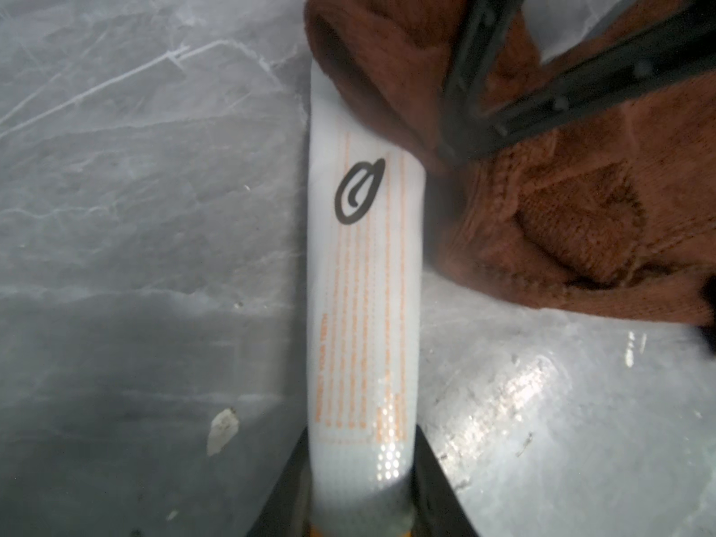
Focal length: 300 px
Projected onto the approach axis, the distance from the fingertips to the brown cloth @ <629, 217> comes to 4.3 centimeters.
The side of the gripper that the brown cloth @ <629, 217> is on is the right.
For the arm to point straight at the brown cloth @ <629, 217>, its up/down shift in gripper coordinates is 5.5 centimeters up.
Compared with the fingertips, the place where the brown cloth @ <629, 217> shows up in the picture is higher.
